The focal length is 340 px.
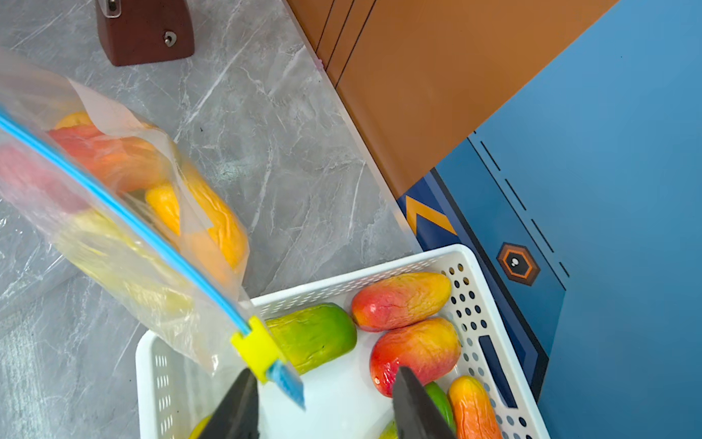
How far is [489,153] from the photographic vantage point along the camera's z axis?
1.235 ft

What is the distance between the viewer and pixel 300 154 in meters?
0.465

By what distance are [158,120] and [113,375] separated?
267 millimetres

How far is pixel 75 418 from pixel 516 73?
0.487m

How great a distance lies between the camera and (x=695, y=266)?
27.3 centimetres

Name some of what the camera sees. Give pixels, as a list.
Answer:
- slider [256, 349]

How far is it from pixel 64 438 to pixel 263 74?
439 mm

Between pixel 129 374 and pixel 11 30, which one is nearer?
pixel 129 374

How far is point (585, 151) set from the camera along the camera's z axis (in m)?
0.302

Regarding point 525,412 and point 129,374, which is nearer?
point 129,374

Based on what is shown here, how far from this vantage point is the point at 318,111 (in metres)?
0.502

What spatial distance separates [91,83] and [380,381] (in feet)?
1.527

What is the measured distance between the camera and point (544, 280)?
37.8cm

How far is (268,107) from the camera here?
18.57 inches

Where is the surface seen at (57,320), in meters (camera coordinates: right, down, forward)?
(-0.273, 0.087, 0.308)

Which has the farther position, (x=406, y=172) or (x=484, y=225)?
(x=406, y=172)

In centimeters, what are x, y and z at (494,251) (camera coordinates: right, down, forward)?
(16.6, 3.3, 41.7)

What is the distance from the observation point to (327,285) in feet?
1.093
